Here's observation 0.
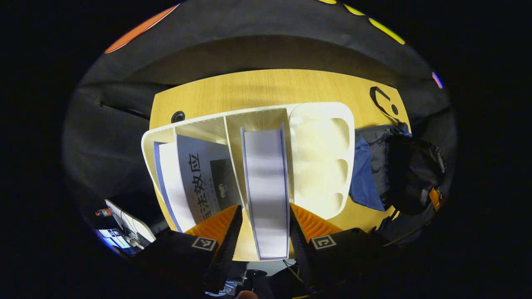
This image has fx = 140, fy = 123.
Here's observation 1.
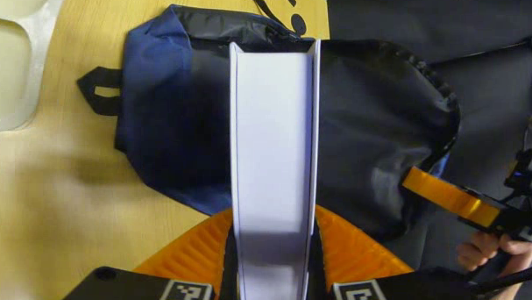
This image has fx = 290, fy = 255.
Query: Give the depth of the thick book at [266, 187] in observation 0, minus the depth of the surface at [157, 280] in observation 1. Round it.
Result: 4 centimetres
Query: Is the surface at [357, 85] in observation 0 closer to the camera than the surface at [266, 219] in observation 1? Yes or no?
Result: no
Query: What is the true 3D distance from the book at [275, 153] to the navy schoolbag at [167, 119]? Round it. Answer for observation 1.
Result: 26 centimetres
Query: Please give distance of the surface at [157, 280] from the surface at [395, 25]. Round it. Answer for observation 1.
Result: 70 centimetres
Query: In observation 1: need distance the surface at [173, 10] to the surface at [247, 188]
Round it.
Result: 32 centimetres
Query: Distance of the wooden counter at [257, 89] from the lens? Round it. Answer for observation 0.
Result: 31 centimetres
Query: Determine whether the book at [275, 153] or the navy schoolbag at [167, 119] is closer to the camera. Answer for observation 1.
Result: the book
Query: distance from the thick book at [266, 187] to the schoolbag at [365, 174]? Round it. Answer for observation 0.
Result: 37 centimetres
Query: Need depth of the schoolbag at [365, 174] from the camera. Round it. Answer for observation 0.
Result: 32 centimetres
